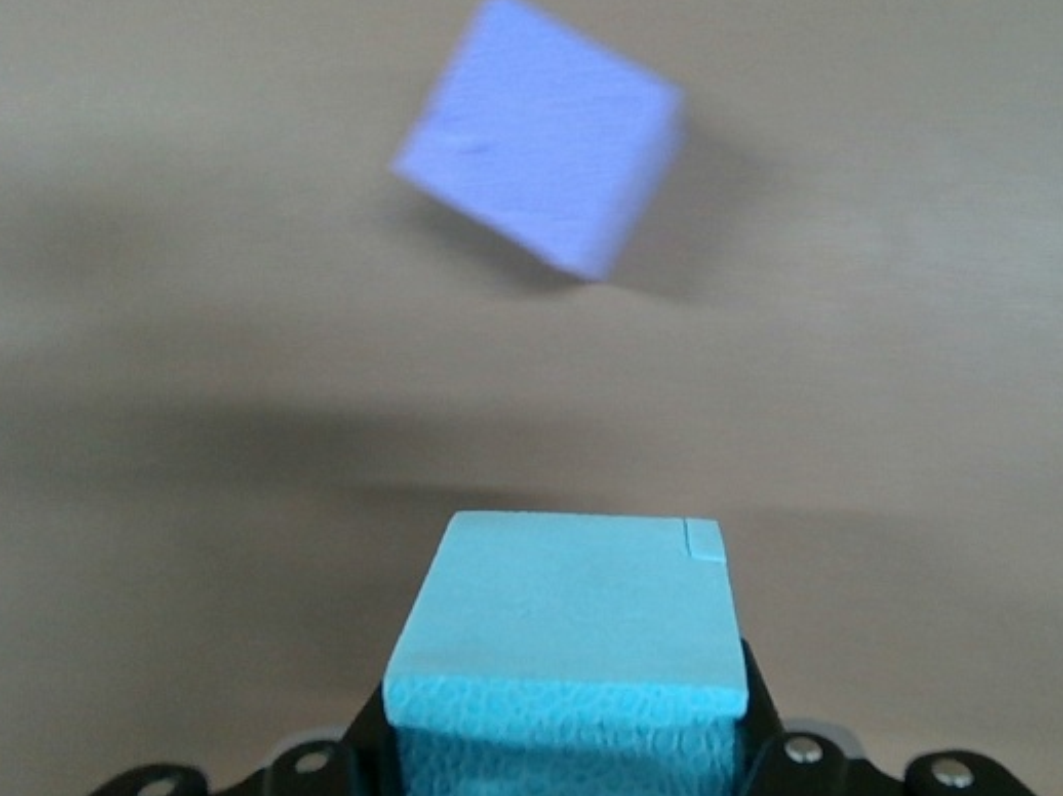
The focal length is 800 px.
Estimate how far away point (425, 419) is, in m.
0.292
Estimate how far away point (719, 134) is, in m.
0.281
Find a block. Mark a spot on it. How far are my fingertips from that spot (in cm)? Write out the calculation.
Where the fingertips would meet: at (578, 671), depth: about 16.4 cm
Block: at (546, 134), depth: about 21.8 cm
Ahead = object depth - fingertip depth = 21.8 - 16.4 = 5.4 cm
Right of the fingertips: about -1.2 cm
Down from the fingertips: about -12.8 cm
Distance = sqrt(ahead^2 + right^2 + down^2) = sqrt(5.4^2 + (-1.2)^2 + (-12.8)^2) = 13.9 cm
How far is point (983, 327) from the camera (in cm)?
27.9
